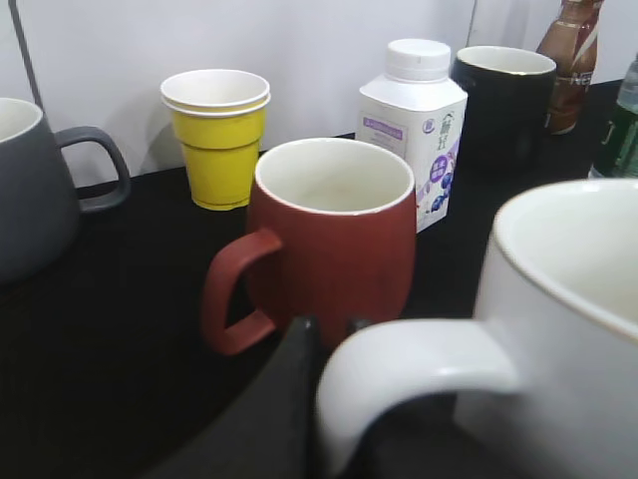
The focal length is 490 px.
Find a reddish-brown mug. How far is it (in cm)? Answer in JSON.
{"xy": [334, 240], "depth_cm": 20.8}
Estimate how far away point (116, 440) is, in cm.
19.7
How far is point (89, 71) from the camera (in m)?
0.341
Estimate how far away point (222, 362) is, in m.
0.232
